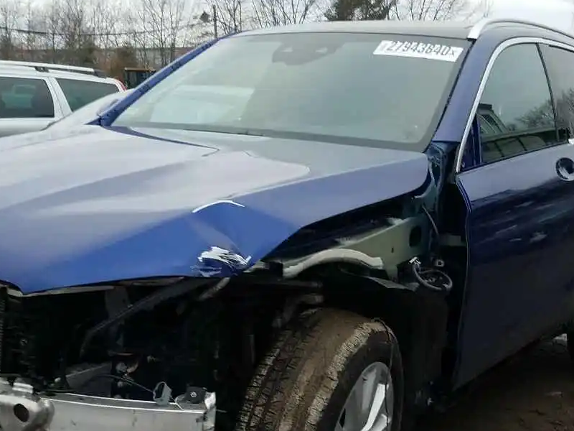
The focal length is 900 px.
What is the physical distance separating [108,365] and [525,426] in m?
2.90

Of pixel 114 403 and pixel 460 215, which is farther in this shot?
pixel 460 215

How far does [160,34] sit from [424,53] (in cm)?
4942

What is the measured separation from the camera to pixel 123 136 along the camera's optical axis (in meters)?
3.75

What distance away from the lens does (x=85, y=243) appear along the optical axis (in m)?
2.32

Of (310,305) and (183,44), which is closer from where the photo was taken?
(310,305)

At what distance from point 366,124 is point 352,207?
85 centimetres

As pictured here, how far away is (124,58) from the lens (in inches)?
1940

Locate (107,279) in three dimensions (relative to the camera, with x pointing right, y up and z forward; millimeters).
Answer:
(-453, -162, 2254)

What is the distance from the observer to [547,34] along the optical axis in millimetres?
4807

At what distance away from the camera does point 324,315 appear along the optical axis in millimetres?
2877

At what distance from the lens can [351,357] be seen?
110 inches

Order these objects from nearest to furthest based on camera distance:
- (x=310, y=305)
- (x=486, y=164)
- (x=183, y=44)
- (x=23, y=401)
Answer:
(x=23, y=401)
(x=310, y=305)
(x=486, y=164)
(x=183, y=44)

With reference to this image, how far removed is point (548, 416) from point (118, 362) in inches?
122

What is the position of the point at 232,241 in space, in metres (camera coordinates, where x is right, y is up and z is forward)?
(-0.15, -0.07, 2.45)

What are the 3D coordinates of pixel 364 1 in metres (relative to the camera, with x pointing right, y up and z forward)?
(3.95, 11.00, 48.08)

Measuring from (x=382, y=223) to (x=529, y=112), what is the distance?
1417 mm

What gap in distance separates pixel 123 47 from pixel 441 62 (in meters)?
48.6

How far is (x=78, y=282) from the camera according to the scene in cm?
223

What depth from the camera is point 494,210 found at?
3.55 meters

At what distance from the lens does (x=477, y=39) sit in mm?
4020

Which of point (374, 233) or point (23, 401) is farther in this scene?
point (374, 233)

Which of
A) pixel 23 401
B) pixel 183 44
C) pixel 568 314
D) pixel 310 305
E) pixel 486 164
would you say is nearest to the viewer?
pixel 23 401
